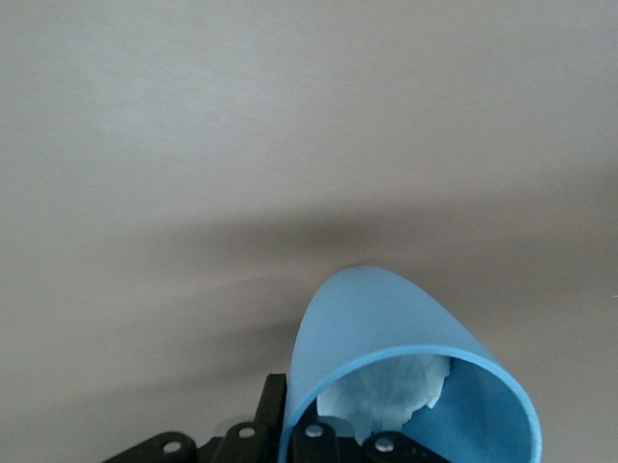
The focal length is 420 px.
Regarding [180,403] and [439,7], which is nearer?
[439,7]

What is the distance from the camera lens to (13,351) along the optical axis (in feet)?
0.809

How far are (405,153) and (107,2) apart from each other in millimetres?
181

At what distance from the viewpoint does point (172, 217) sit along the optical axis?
0.244 meters

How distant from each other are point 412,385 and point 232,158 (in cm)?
15.4

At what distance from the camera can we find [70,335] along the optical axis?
0.817 ft

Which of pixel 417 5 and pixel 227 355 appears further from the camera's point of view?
pixel 227 355

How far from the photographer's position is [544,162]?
0.878 ft

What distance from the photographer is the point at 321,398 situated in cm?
17.1

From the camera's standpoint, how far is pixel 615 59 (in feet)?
0.857

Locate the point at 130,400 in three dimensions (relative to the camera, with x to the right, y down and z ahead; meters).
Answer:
(-0.112, 0.106, 0.261)

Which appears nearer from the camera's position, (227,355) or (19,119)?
(19,119)

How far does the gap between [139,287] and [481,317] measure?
22.1cm

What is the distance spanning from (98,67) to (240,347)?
178mm

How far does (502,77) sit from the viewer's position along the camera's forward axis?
0.254 m

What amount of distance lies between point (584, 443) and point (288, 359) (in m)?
0.242

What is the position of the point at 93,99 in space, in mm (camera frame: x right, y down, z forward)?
(-116, -71, 228)

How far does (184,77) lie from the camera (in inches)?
9.13

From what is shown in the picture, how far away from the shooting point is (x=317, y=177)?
0.251 metres

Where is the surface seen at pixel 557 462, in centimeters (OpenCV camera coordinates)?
(19.1, 17.7, 31.3)

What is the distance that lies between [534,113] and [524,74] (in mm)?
25
